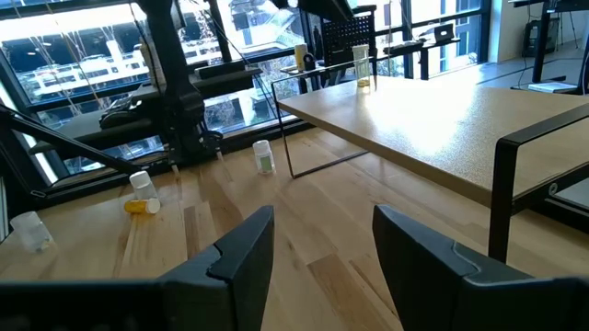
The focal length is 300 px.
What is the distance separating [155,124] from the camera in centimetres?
101.5

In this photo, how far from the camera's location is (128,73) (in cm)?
306.8

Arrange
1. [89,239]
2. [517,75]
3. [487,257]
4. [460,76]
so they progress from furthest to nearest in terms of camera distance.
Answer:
[460,76], [517,75], [89,239], [487,257]

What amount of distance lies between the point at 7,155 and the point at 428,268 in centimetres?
79.6

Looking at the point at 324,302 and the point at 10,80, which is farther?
the point at 10,80

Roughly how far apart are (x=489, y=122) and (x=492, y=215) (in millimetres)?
135

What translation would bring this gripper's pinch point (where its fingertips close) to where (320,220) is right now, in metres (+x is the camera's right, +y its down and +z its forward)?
(0.018, 0.060, 0.318)

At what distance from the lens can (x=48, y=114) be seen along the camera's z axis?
2992 millimetres

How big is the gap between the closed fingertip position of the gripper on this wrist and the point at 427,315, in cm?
4.7

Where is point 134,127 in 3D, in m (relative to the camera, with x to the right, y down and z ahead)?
(-0.552, -0.127, 0.986)

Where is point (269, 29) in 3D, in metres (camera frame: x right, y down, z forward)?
(-0.376, -1.623, 3.556)

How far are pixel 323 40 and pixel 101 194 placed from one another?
2.040 meters

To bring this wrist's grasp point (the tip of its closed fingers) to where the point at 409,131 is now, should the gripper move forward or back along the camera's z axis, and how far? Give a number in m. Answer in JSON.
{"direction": "forward", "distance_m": 0.165}

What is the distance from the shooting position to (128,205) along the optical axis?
52.6 cm

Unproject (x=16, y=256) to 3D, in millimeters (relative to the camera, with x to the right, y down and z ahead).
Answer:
(-453, 145, 470)

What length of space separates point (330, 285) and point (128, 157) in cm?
72.6

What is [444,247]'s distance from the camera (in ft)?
0.234

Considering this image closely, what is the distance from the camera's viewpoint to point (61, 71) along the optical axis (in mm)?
2933

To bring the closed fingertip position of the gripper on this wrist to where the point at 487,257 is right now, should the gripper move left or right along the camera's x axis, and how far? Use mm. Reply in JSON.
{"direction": "right", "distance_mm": 31}

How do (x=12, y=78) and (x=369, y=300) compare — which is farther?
(x=12, y=78)

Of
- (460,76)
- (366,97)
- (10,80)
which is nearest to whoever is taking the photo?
(366,97)

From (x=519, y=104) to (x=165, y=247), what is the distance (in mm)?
469

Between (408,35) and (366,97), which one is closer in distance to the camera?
(366,97)

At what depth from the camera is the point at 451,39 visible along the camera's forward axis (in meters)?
2.801

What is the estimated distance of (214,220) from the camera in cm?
47.3

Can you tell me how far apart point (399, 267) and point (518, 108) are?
28.2 centimetres

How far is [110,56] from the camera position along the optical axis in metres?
2.981
